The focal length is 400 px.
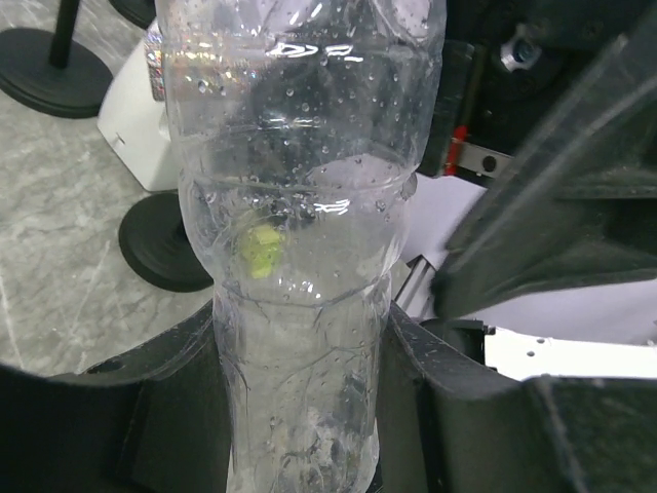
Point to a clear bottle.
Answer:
(298, 308)

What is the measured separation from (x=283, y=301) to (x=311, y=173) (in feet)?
0.11

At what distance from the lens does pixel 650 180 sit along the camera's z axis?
88 mm

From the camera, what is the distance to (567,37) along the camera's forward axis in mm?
115

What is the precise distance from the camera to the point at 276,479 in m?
0.12

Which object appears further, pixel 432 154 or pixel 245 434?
pixel 432 154

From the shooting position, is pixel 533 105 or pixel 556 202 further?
pixel 533 105

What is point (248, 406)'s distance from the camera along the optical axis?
0.12 m

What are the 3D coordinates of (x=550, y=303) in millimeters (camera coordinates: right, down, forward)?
(339, 83, 605)

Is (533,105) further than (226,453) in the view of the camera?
Yes

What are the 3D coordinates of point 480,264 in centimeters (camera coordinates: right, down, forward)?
(2.7, 0.3, 7.2)

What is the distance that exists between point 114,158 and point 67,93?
0.08 meters

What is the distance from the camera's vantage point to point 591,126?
2.83 inches

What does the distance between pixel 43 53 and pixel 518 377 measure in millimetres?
548

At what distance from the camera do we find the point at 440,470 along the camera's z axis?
0.207ft

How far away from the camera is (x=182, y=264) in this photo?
0.38 meters

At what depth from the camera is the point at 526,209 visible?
2.82 inches

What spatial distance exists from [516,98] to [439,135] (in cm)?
2.8
